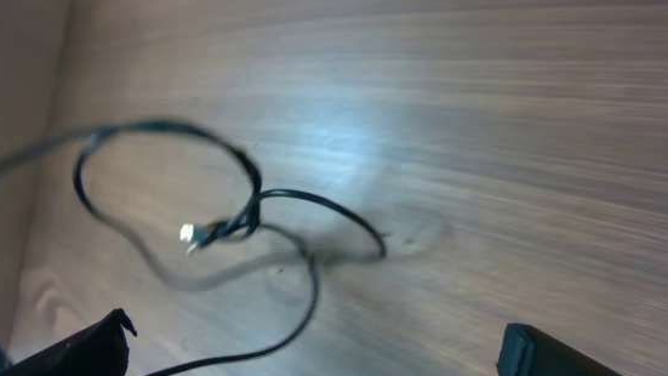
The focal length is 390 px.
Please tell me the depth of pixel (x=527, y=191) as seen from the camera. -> 29.4 centimetres
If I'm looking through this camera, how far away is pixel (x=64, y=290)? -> 70.1 centimetres
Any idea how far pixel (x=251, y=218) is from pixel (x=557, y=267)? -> 29.9 centimetres
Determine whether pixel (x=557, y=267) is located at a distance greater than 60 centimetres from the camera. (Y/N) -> N
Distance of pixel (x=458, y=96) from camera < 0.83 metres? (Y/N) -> Y
